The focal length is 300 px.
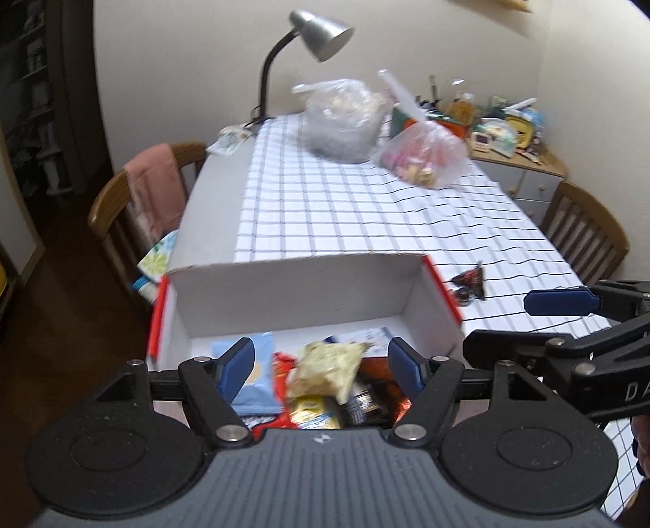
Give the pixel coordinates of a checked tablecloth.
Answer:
(345, 202)

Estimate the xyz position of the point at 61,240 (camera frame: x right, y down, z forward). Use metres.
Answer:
(-1.796, -0.210, 1.518)

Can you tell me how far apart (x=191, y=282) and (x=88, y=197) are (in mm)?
2533

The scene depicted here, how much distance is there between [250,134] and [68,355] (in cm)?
122.5

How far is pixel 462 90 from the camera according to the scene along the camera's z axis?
0.974 meters

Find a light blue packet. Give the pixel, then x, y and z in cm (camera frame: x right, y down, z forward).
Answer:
[260,377], at (-5.2, 9.0, 24.1)

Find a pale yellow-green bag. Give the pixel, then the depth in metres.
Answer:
(325, 365), 0.259 metres

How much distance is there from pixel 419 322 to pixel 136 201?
0.709 metres

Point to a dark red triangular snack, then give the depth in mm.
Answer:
(471, 280), 420 mm

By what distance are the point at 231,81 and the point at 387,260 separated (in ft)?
2.994

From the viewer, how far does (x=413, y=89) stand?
96.4cm

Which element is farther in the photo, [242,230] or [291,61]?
[291,61]

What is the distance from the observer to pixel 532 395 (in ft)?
0.226

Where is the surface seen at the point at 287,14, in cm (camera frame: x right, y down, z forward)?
(-11.3, -83.9, 72.4)

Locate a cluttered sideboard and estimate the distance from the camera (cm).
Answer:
(507, 134), 87.7 cm

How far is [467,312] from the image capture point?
0.406 meters

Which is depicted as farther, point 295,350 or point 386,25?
point 386,25

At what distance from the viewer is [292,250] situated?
472 millimetres

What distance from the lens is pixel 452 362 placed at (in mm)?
96

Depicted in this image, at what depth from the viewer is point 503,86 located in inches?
37.89

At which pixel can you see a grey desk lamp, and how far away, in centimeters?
[320, 29], 59.3 centimeters

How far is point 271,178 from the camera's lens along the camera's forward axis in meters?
0.642

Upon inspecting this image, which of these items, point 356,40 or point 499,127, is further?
point 499,127
